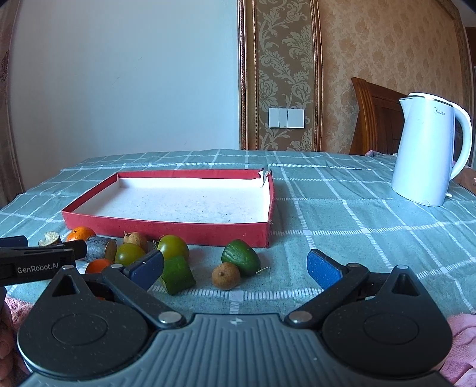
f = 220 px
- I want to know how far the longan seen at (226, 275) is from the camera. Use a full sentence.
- The longan seen at (226, 275) appears at a camera distance of 19.1 centimeters.
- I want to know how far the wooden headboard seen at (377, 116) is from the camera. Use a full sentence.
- The wooden headboard seen at (377, 116) appears at a camera distance of 96.5 centimeters.
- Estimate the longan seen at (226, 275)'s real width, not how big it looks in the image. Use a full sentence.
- The estimated width of the longan seen at (226, 275) is 2.7 centimeters.
